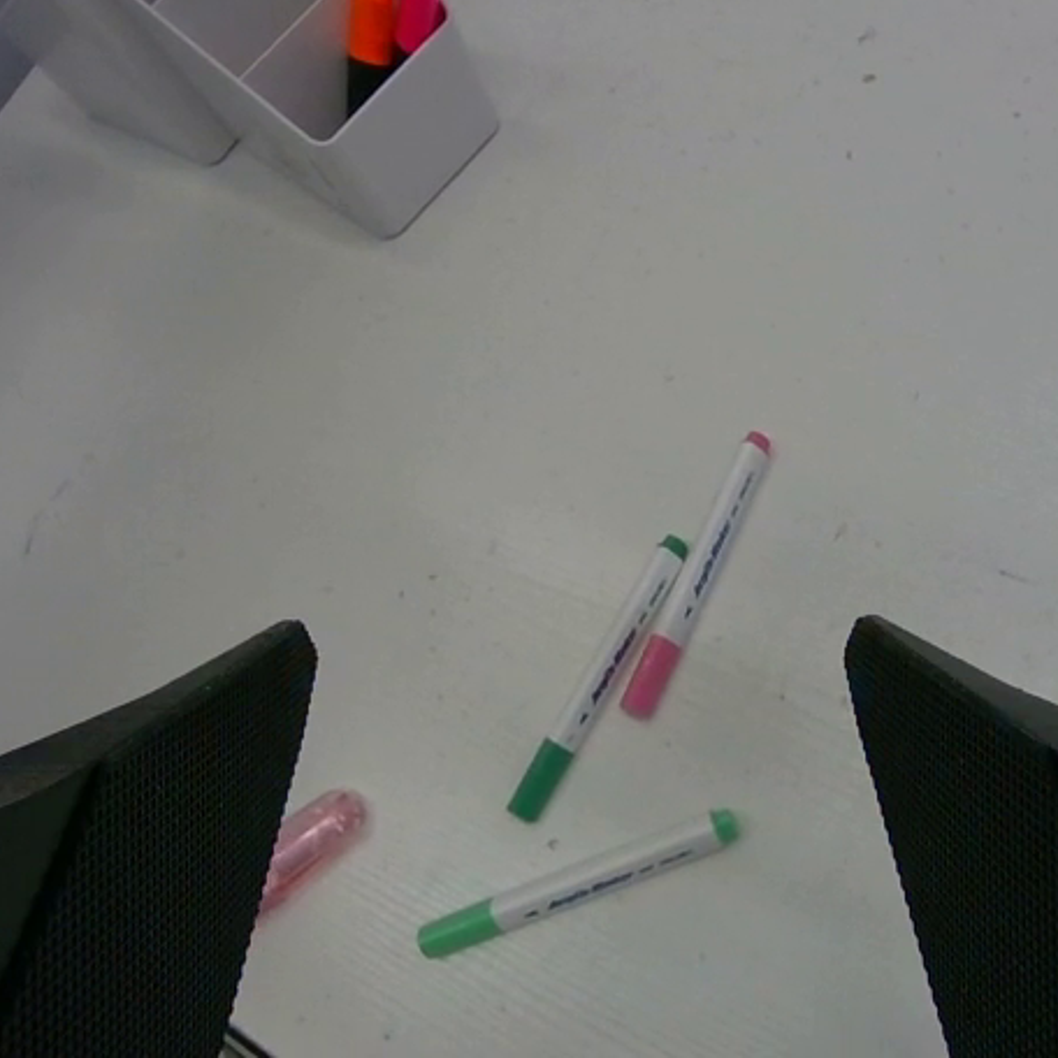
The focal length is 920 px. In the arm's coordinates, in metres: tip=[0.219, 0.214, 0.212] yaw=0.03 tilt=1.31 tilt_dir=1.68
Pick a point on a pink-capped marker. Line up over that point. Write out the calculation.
Pink-capped marker: pixel (732, 506)
Spot straight below the gripper: (748, 788)
Gap right in the image ≈ 0.002 m
Gap up in the image ≈ 0.106 m
Image right, in the arm's axes = (cos(yaw), sin(yaw)) = (cos(0.03), sin(0.03)) = (1.000, 0.030)
Image up, in the arm's axes = (-sin(yaw), cos(yaw)) = (-0.030, 1.000)
Move = gap right * image right + gap up * image up = 0.002 * (1.000, 0.030) + 0.106 * (-0.030, 1.000) = (-0.001, 0.106) m
Target = tip + move = (0.219, 0.214) + (-0.001, 0.106) = (0.218, 0.320) m
Length of the move = sqrt((-0.001)^2 + 0.106^2) = 0.106 m
Lined up before moving (within 0.02 m)? 0.106 >= 0.02, so no
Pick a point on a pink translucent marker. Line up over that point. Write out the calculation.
Pink translucent marker: pixel (328, 824)
Spot straight below the gripper: (748, 788)
Gap right in the image ≈ -0.162 m
Gap up in the image ≈ -0.009 m
Image right, in the arm's axes = (cos(yaw), sin(yaw)) = (cos(0.03), sin(0.03)) = (1.000, 0.030)
Image up, in the arm's axes = (-sin(yaw), cos(yaw)) = (-0.030, 1.000)
Move = gap right * image right + gap up * image up = -0.162 * (1.000, 0.030) + (-0.009) * (-0.030, 1.000) = (-0.162, -0.014) m
Target = tip + move = (0.219, 0.214) + (-0.162, -0.014) = (0.057, 0.200) m
Length of the move = sqrt((-0.162)^2 + (-0.014)^2) = 0.163 m
Lined up before moving (within 0.02 m)? 0.163 >= 0.02, so no
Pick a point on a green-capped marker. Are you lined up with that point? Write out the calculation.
Green-capped marker: pixel (597, 685)
Spot straight below the gripper: (748, 788)
Gap right in the image ≈ -0.053 m
Gap up in the image ≈ 0.039 m
Image right, in the arm's axes = (cos(yaw), sin(yaw)) = (cos(0.03), sin(0.03)) = (1.000, 0.030)
Image up, in the arm's axes = (-sin(yaw), cos(yaw)) = (-0.030, 1.000)
Move = gap right * image right + gap up * image up = -0.053 * (1.000, 0.030) + 0.039 * (-0.030, 1.000) = (-0.054, 0.037) m
Target = tip + move = (0.219, 0.214) + (-0.054, 0.037) = (0.165, 0.251) m
Length of the move = sqrt((-0.054)^2 + 0.037^2) = 0.065 m
Lined up (within 0.02 m)? 0.065 >= 0.02, so no
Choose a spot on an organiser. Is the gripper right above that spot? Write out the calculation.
Organiser: pixel (200, 47)
Spot straight below the gripper: (748, 788)
Gap right in the image ≈ -0.211 m
Gap up in the image ≈ 0.320 m
Image right, in the arm's axes = (cos(yaw), sin(yaw)) = (cos(0.03), sin(0.03)) = (1.000, 0.030)
Image up, in the arm's axes = (-sin(yaw), cos(yaw)) = (-0.030, 1.000)
Move = gap right * image right + gap up * image up = -0.211 * (1.000, 0.030) + 0.320 * (-0.030, 1.000) = (-0.221, 0.314) m
Target = tip + move = (0.219, 0.214) + (-0.221, 0.314) = (-0.002, 0.528) m
Length of the move = sqrt((-0.221)^2 + 0.314^2) = 0.384 m
Lined up (within 0.02 m)? 0.384 >= 0.02, so no
